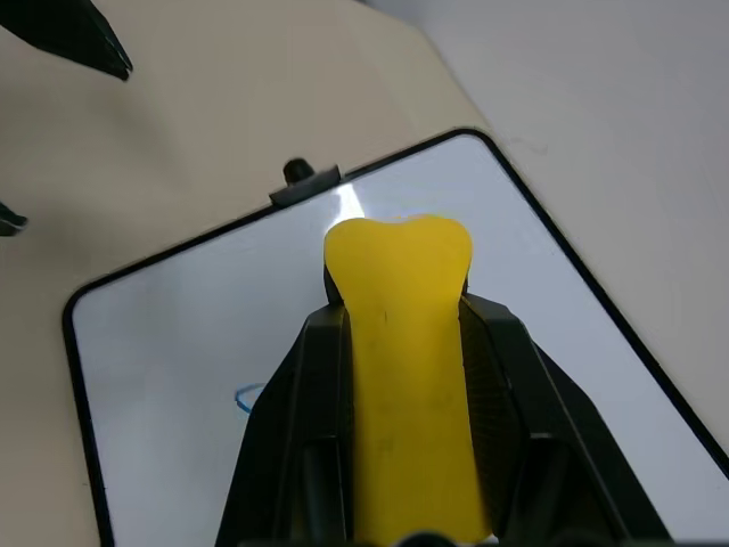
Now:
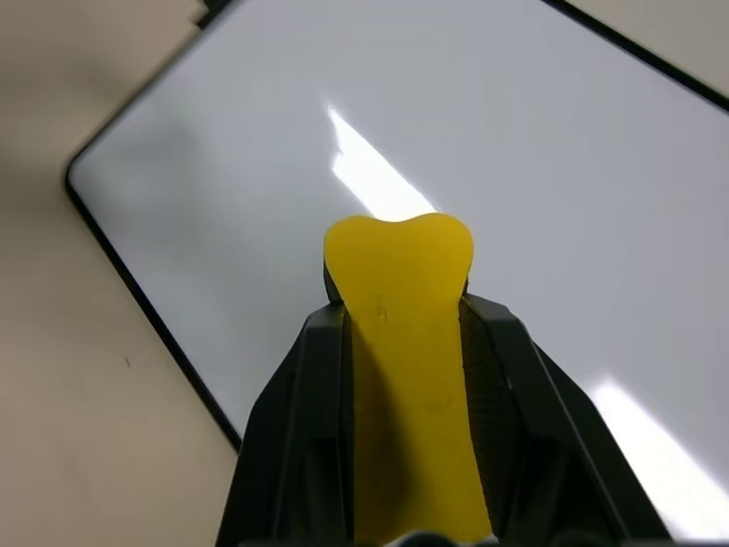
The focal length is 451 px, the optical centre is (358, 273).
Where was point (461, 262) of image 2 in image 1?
moved
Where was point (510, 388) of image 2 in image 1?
on the gripper
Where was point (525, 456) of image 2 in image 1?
on the gripper
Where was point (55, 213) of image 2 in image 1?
[52, 359]
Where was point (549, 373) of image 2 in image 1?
on the gripper
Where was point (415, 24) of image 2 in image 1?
hidden
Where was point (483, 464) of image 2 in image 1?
on the gripper
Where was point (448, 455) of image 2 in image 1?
moved
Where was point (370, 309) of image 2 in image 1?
moved
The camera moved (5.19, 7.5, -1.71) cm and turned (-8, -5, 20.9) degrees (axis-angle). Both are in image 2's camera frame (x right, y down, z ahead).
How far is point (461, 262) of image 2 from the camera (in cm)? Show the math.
In image 1: it moved, so can't triangulate
Depth by eye ≈ 10.0 cm
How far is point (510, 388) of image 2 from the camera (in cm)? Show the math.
In image 1: it moves with the camera, so can't triangulate
Depth by eye ≈ 6.7 cm
